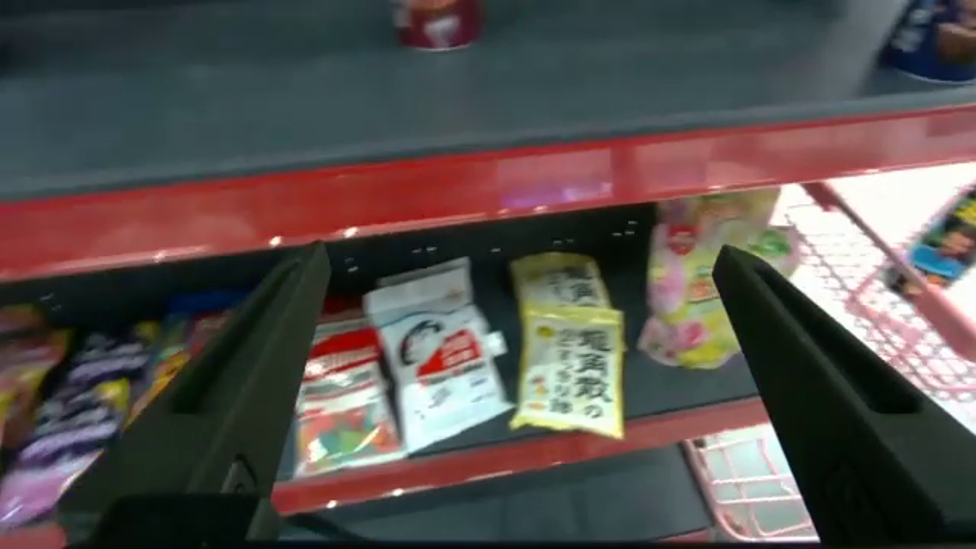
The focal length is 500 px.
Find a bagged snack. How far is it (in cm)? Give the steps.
Pixel: (424, 314)
Opposite edges: (413, 282), (459, 432)
Size in pixels = √((459 − 413)² + (432 − 282)²) = 157 px
True size ≈ 20.8 cm
Depth = focal length × true size / size in pixels = 500 × 20.8 / 157 = 66.2 cm
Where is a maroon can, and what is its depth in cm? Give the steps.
Pixel: (438, 23)
Opposite edges: (395, 25), (479, 25)
Size in pixels = 479 − 395 = 84 px
True size ≈ 6.5 cm
Depth = focal length × true size / size in pixels = 500 × 6.5 / 84 = 38.7 cm
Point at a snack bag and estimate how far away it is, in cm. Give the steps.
Pixel: (571, 383)
Opposite edges: (522, 364), (622, 374)
Size in pixels = √((622 − 522)² + (374 − 364)²) = 100 px
True size ≈ 12.8 cm
Depth = focal length × true size / size in pixels = 500 × 12.8 / 100 = 64.0 cm
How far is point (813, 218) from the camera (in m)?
0.649
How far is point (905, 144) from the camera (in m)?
0.325
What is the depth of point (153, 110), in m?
0.318
